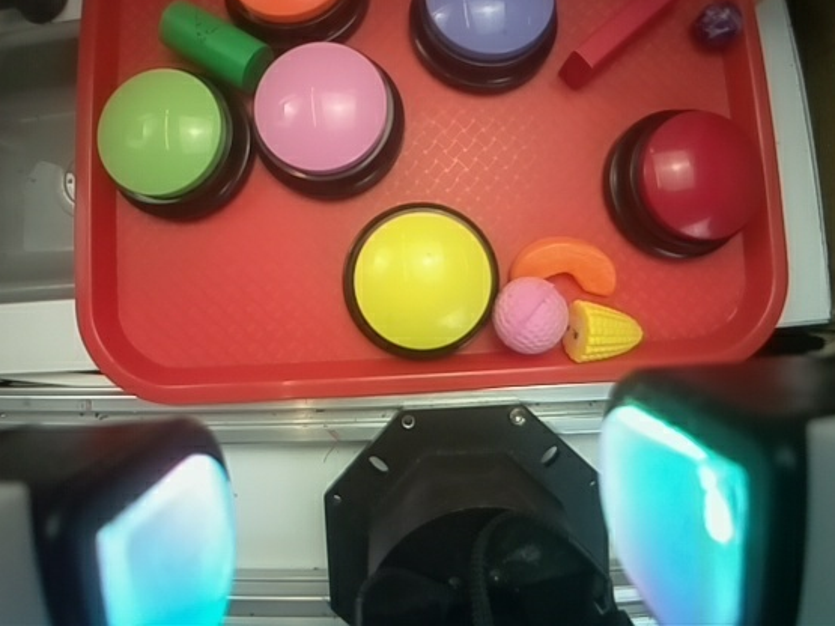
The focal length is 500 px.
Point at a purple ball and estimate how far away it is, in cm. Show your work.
Pixel: (719, 24)
Endpoints: (699, 44), (737, 6)
Size in the image = √((737 − 699)² + (44 − 6)²) = 54 px
Actual size ≈ 2.9 cm
Distance from the camera = focal length × actual size / size in the image = 500 × 2.9 / 54 = 26.9 cm
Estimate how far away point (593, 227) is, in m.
0.296
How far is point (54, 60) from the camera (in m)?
0.295
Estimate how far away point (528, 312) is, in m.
0.262
